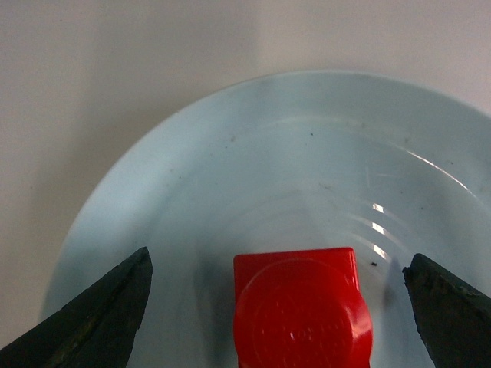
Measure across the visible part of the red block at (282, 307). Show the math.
Physical span ≈ 3.0 cm
Edge pixels: (235, 307), (367, 307)
Span in pixels = 367 − 235 = 132 px
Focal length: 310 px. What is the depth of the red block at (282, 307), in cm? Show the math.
Distance = focal length × physical span / span in pixels = 310 × 3.0 / 132 = 7.0 cm
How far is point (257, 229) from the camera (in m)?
0.117
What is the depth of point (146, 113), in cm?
13.5
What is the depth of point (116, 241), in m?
0.117
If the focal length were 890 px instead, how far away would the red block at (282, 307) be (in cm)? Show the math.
Distance = focal length × physical span / span in pixels = 890 × 3.0 / 132 = 20.2 cm
